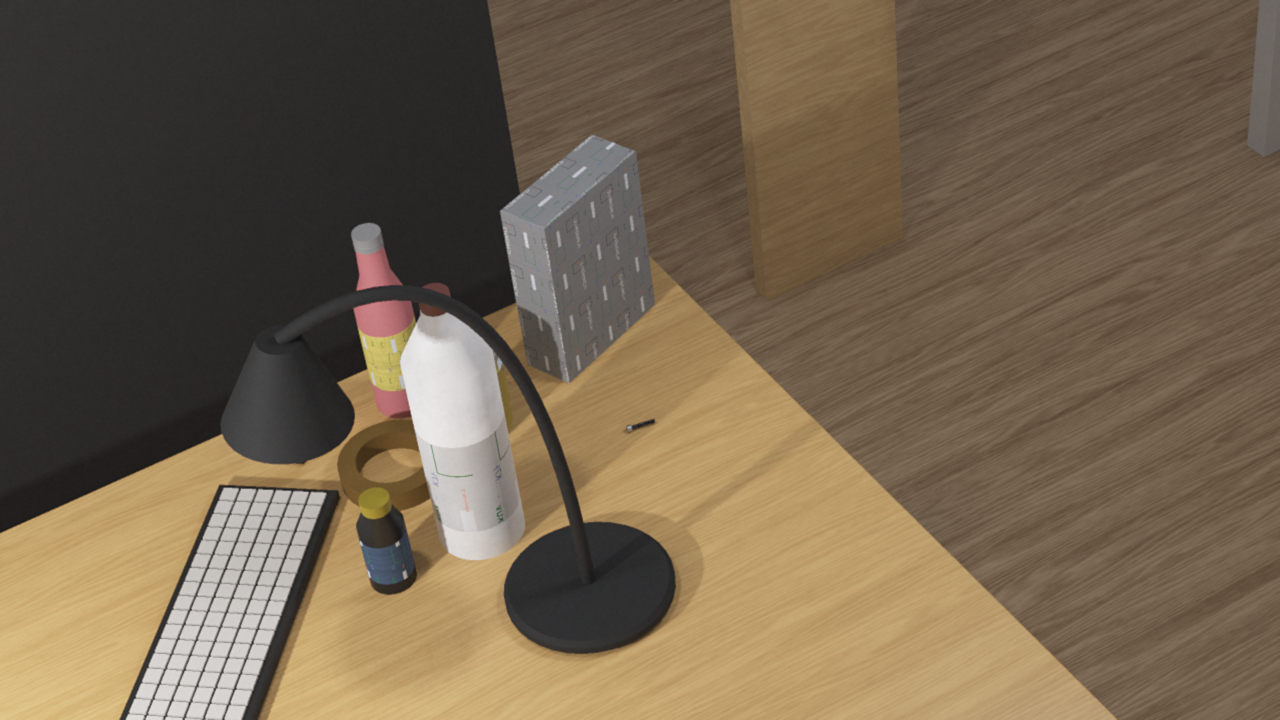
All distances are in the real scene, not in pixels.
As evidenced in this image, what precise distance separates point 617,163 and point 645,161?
1.839m

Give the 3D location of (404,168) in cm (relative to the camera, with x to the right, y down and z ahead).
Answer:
(-29.3, -23.8, 291.5)

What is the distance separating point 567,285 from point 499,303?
0.672 meters

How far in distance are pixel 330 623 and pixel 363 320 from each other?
328 millimetres

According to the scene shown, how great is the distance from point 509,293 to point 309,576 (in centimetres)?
85.0

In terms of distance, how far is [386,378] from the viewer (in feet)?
8.120

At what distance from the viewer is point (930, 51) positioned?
14.633 feet

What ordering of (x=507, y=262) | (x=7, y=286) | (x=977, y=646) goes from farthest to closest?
1. (x=507, y=262)
2. (x=7, y=286)
3. (x=977, y=646)

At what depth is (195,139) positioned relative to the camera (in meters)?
2.734

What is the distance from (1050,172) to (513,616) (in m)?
2.145

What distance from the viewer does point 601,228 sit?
247.1cm

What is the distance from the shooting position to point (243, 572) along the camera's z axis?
2.342 m

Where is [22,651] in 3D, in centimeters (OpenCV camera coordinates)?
(-60.9, 28.7, 231.0)

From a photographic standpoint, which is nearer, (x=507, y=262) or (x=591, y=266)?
(x=591, y=266)

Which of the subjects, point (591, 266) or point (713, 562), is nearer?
point (713, 562)

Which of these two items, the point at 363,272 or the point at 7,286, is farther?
the point at 7,286

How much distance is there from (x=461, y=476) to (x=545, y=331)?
0.281m

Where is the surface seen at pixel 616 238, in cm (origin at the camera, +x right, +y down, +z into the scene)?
(-2.5, -13.0, 250.0)

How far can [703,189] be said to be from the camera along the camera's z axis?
4.208 metres

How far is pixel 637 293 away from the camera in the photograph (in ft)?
8.440

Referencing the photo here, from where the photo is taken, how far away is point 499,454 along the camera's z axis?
227.2cm

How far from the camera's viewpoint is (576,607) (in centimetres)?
225.5

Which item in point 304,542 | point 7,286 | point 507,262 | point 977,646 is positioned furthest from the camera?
point 507,262
